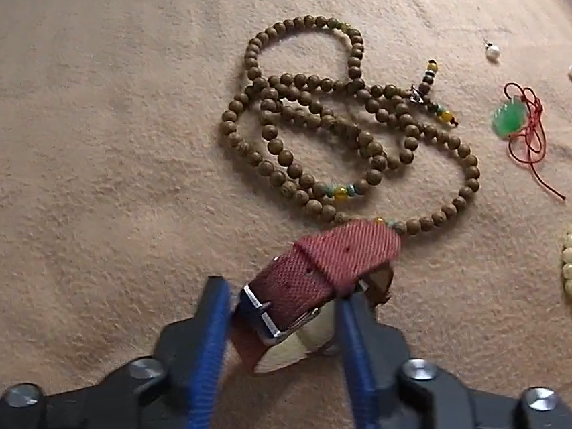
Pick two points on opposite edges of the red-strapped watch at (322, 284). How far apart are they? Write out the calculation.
True size ≈ 6.3 cm
Endpoints: (238, 353), (392, 229)
Size in the image = √((392 - 238)² + (353 - 229)²) = 198 px
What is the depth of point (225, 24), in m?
0.22
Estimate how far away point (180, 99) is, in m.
0.19
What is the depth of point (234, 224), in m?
0.17
